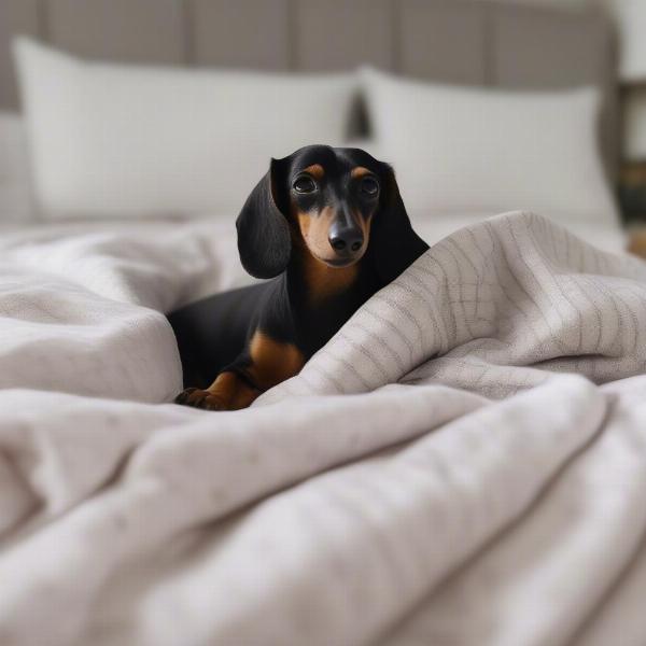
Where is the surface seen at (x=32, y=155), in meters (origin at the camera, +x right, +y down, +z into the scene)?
(-0.68, -0.39, 1.78)

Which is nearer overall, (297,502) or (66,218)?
(297,502)

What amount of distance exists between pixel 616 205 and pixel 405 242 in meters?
1.88

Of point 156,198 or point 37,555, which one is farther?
point 156,198

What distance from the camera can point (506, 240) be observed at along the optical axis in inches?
26.8

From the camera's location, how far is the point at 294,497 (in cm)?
37

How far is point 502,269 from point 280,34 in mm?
1763

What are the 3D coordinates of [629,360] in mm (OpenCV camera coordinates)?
(248, 30, 617)

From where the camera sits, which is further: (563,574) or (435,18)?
(435,18)

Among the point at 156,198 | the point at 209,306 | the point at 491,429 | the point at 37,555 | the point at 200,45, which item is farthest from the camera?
the point at 200,45

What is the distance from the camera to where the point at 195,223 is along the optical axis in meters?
1.60

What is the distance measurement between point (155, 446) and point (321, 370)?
0.22 m

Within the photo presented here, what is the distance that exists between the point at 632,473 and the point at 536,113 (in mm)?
1819

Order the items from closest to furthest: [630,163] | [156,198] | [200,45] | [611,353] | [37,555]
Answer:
1. [37,555]
2. [611,353]
3. [156,198]
4. [200,45]
5. [630,163]

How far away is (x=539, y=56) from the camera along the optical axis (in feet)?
8.16

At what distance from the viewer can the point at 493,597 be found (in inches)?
13.9

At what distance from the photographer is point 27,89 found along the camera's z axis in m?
1.79

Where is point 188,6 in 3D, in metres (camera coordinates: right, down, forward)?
(-0.38, -0.89, 2.14)

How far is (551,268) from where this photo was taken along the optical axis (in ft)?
2.17

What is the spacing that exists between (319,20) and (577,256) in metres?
1.73

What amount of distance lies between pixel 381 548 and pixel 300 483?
0.23ft

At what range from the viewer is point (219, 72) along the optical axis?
1.92 meters

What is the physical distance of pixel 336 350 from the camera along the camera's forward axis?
59cm
